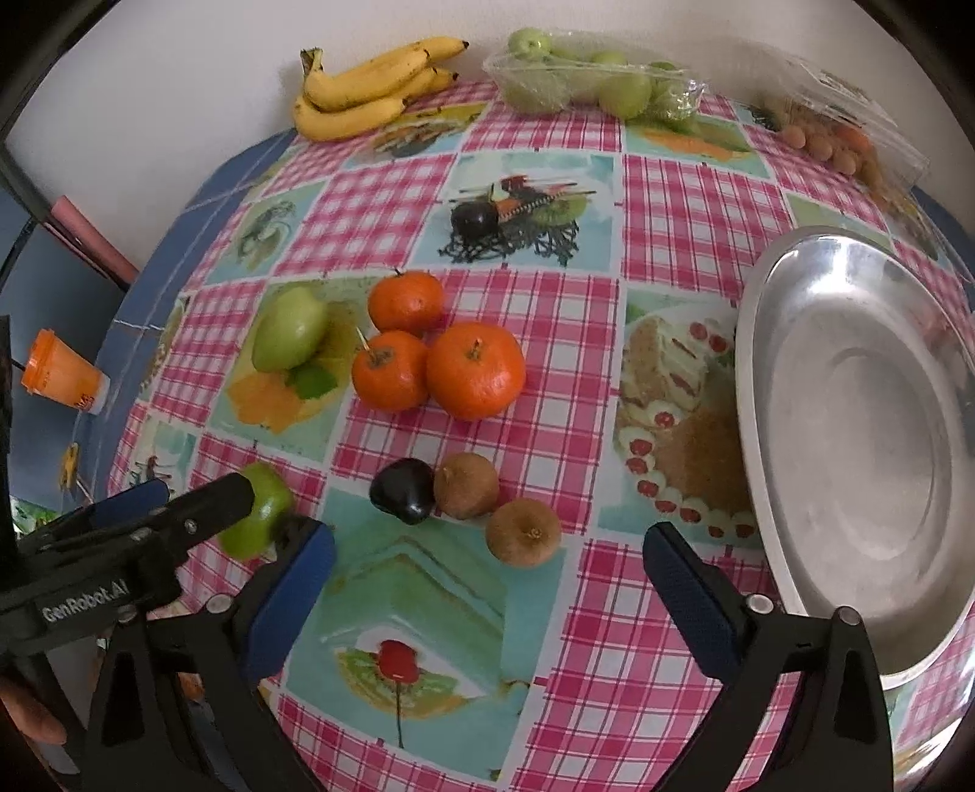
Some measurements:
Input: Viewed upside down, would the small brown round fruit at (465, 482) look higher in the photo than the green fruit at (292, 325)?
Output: yes
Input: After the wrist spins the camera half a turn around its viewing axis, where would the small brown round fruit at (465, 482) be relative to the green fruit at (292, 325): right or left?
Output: left
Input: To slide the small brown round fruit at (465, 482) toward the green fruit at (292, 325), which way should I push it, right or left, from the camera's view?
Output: left
